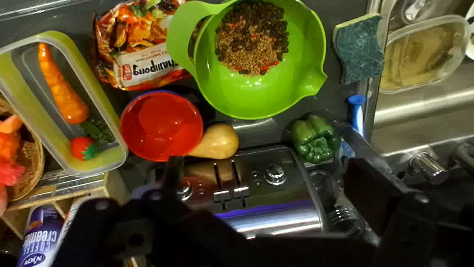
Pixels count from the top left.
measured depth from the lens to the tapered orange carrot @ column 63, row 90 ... 46.3 centimetres.
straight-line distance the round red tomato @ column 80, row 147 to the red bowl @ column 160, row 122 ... 14.3 centimetres.
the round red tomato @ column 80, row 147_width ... 3.9 centimetres.
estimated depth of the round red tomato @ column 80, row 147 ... 52.2 centimetres.
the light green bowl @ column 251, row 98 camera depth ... 51.1 centimetres.
